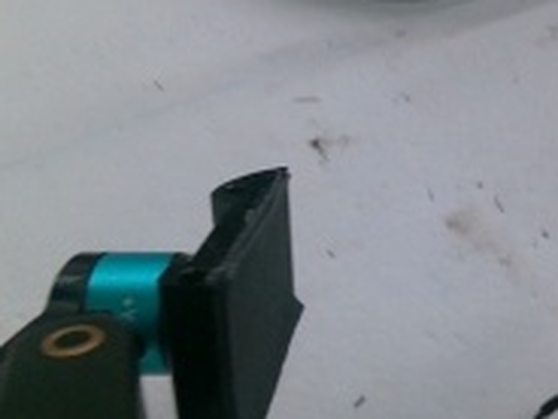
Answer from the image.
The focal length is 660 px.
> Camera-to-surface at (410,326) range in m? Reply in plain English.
The camera is 0.162 m from the surface at (410,326).
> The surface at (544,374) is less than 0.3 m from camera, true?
yes
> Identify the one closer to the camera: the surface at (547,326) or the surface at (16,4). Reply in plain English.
the surface at (547,326)
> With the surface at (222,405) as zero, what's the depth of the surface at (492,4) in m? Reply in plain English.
It's 0.196 m farther away.
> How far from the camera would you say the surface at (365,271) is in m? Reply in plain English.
0.174 m from the camera.
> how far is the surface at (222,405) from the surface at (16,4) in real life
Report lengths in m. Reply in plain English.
Roughly 0.219 m in a straight line.
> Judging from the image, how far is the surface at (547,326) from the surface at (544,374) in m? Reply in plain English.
approx 0.015 m
